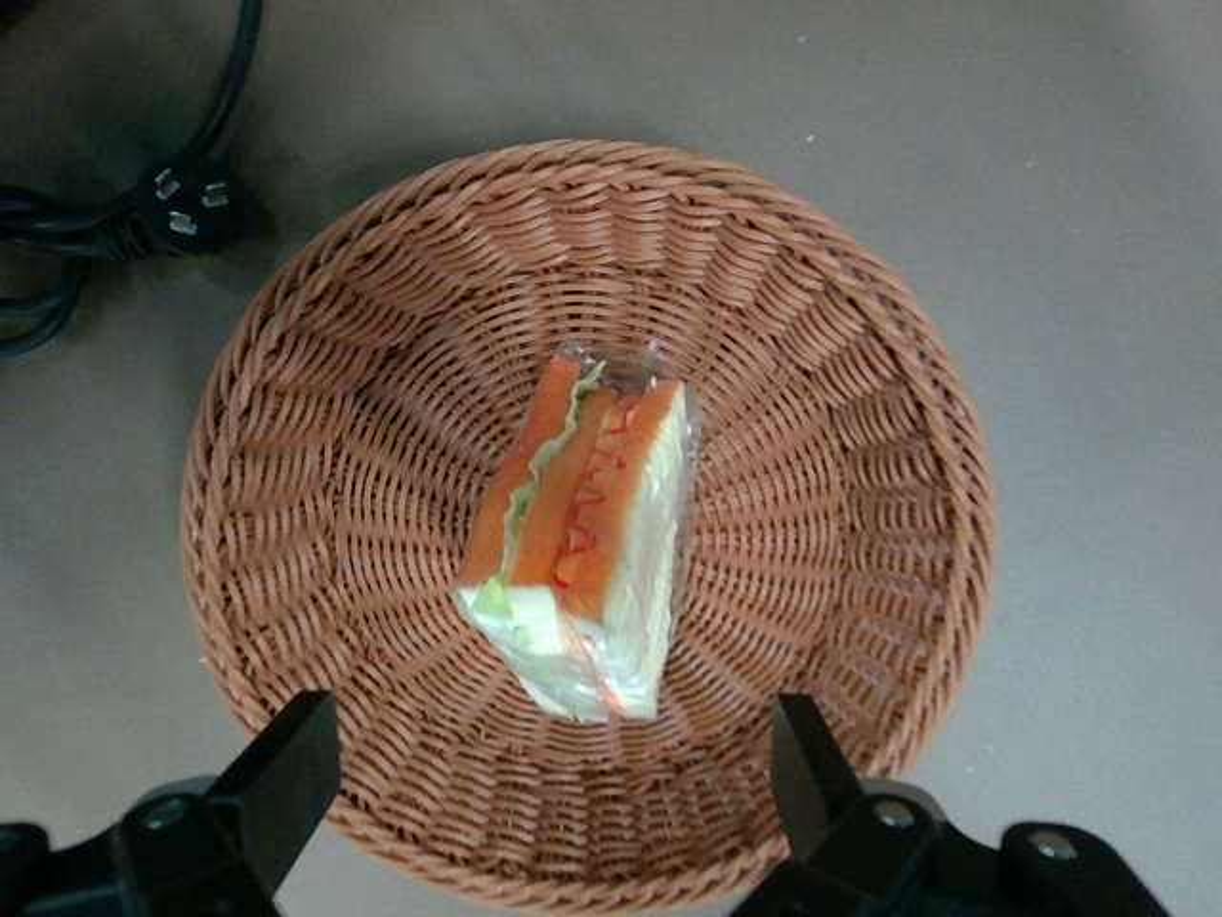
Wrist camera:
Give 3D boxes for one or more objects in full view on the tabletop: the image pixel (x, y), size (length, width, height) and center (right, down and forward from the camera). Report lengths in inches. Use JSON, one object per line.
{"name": "black power plug", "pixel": [186, 203], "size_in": [1.4, 1.3, 1.3], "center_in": [-6.0, -3.7, 11.0]}

